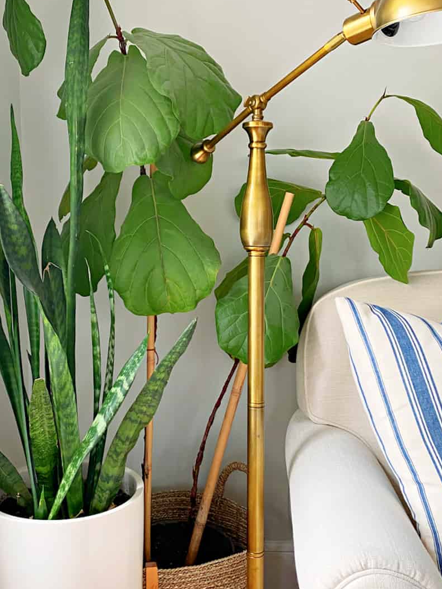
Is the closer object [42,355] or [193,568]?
[193,568]

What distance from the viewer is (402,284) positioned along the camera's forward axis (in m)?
1.65

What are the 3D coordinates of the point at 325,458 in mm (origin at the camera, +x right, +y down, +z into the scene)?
(191, 302, 1387)

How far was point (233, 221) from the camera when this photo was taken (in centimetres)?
185

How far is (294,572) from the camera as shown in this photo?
198 centimetres

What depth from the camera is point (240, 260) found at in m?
1.85

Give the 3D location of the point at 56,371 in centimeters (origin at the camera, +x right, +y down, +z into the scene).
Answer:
(-26, 12, 119)

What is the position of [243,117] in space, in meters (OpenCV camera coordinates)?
(0.04, -0.29, 1.21)

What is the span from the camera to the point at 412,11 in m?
0.98

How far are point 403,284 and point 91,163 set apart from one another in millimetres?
727

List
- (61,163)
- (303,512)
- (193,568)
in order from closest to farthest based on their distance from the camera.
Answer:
(303,512) → (193,568) → (61,163)

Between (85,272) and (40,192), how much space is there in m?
0.49

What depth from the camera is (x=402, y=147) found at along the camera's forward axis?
1.84m

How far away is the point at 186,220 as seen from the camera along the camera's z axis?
1.39 metres

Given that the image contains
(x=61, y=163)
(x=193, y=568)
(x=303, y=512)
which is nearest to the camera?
(x=303, y=512)

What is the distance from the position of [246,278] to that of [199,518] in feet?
1.69

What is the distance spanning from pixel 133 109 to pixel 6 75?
66 centimetres

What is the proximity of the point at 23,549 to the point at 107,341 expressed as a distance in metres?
0.78

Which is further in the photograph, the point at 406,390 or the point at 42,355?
the point at 42,355

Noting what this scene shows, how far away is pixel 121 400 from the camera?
119 cm

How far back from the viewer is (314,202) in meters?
1.84

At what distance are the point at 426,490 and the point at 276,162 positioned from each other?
894 millimetres
